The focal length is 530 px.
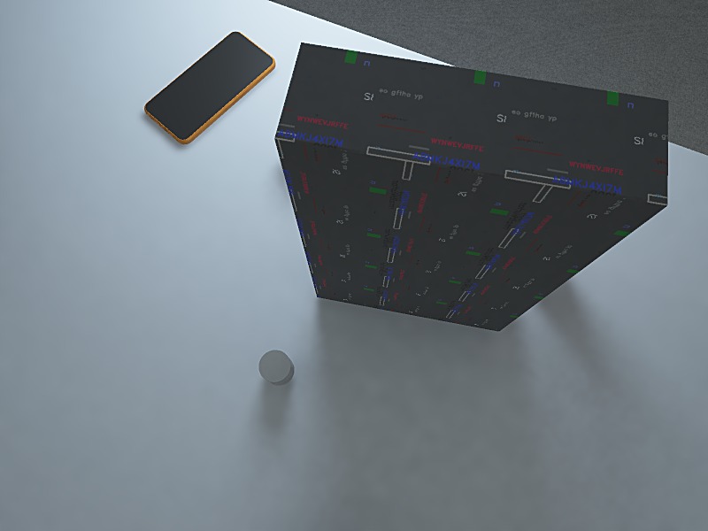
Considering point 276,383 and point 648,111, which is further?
point 276,383

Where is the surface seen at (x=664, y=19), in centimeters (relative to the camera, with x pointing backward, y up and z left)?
(-178.3, 83.4, -105.3)

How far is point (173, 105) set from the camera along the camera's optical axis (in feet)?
1.921

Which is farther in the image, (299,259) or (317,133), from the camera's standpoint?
(299,259)

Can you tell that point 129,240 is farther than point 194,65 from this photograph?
No

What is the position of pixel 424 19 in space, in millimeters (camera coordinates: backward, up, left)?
(-1786, 838, -239)

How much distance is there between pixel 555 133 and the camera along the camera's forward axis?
0.810 feet

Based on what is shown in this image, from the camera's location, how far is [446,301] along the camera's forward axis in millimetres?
448

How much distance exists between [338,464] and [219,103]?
40.1 centimetres

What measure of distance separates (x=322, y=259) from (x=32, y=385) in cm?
31.8

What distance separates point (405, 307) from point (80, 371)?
1.036ft

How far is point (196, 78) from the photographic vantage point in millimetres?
597

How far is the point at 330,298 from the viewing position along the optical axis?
51.8 cm

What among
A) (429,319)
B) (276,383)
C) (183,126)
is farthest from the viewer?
(183,126)

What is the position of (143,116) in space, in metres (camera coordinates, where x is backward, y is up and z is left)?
(-0.591, 0.168, 0.236)

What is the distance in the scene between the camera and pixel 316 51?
262 mm

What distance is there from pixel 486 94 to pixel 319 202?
10.9cm

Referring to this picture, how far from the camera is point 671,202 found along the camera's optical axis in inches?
21.89

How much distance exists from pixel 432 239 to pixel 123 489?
0.364 metres

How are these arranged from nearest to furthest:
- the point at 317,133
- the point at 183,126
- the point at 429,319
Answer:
the point at 317,133 → the point at 429,319 → the point at 183,126

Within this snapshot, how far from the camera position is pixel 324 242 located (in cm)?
36.8

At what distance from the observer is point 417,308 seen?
0.489 m

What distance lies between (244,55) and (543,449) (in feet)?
1.718
